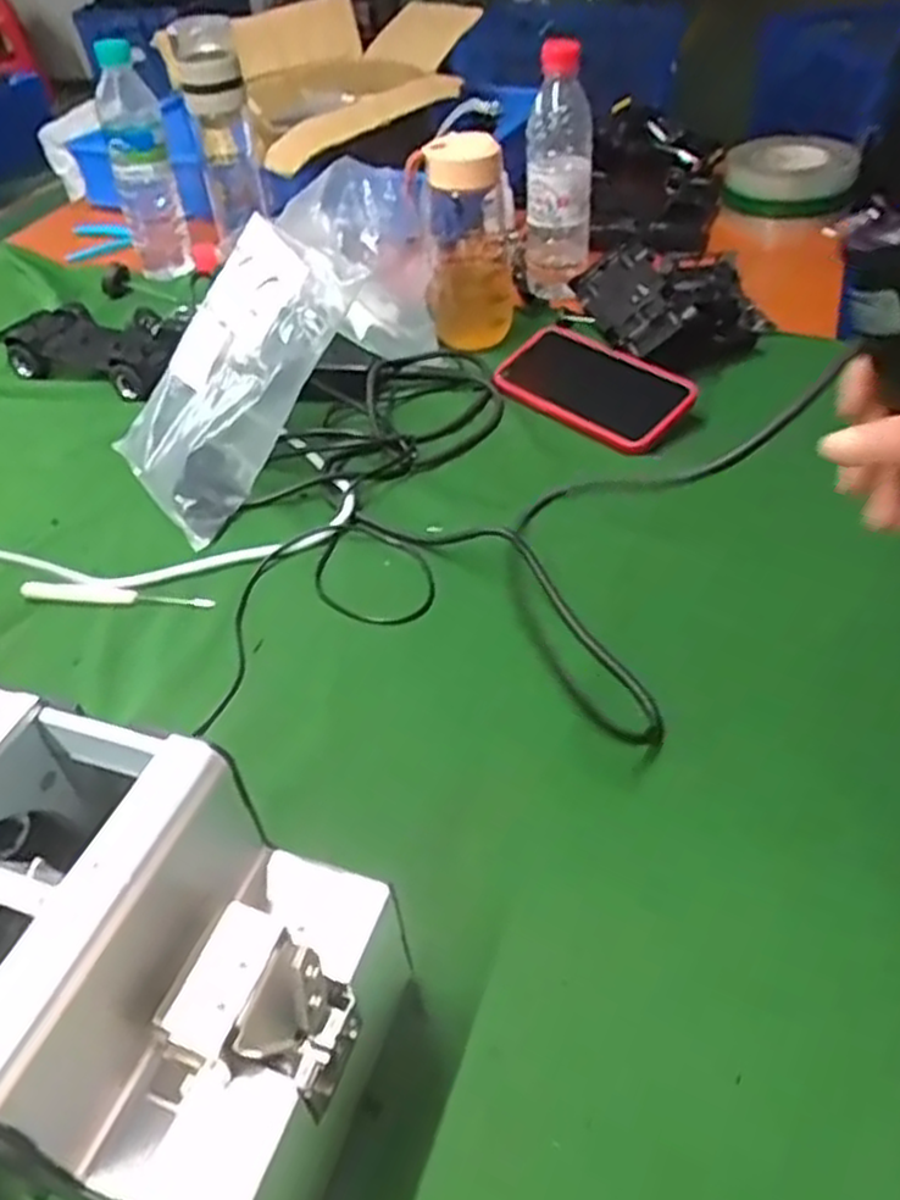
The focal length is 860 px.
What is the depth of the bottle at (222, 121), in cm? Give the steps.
Edges: (177, 19), (232, 248)
True span ≈ 26.1 cm
Span in pixels = sqrt((232 - 177)^2 + (248 - 19)^2) = 236 px
Depth = focal length * true span / span in pixels = 860 * 26.1 / 236 = 95.1 cm
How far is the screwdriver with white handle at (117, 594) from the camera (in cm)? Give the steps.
Edges: (20, 591), (214, 603)
True span ≈ 13.1 cm
Span in pixels = sqrt((214 - 20)^2 + (603 - 591)^2) = 194 px
Depth = focal length * true span / span in pixels = 860 * 13.1 / 194 = 58.1 cm
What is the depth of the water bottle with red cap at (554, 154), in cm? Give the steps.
Edges: (557, 36), (556, 306)
True span ≈ 26.1 cm
Span in pixels = sqrt((557 - 556)^2 + (306 - 36)^2) = 270 px
Depth = focal length * true span / span in pixels = 860 * 26.1 / 270 = 83.1 cm
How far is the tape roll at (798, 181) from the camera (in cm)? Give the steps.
Edges: (721, 172), (858, 172)
True span ≈ 16.2 cm
Span in pixels = 858 - 721 = 137 px
Depth = focal length * true span / span in pixels = 860 * 16.2 / 137 = 101.7 cm
